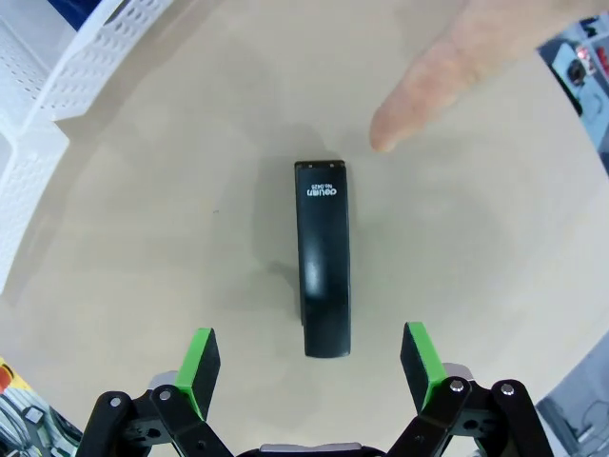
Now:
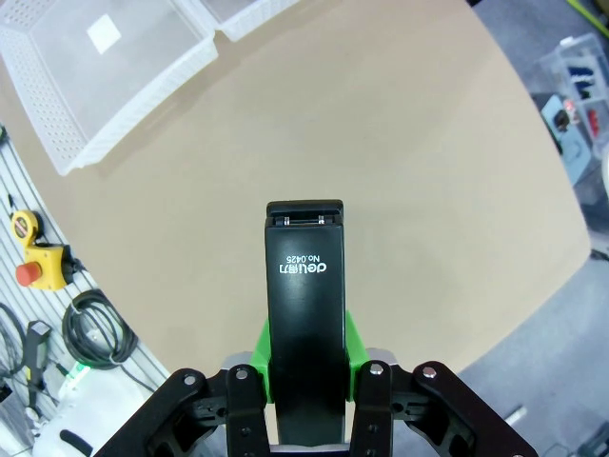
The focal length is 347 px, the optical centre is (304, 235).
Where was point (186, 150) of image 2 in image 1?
[73, 275]
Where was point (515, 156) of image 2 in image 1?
[547, 193]
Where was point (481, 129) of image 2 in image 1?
[493, 162]
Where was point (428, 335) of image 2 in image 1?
hidden
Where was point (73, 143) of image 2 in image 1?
out of view
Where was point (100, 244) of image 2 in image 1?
[37, 373]
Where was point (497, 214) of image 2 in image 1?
[521, 284]
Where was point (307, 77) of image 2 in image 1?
[190, 141]
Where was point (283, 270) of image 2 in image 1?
moved
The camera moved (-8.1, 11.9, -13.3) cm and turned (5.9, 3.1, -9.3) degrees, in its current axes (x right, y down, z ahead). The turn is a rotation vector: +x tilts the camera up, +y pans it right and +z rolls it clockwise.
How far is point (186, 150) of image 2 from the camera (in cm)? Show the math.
Match in image 1: (73, 275)
Lens distortion: too large to triangulate
Estimated depth ≈ 36.4 cm
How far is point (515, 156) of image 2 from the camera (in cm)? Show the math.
Match in image 1: (547, 193)
Lens distortion: too large to triangulate
Estimated depth ≈ 36.8 cm
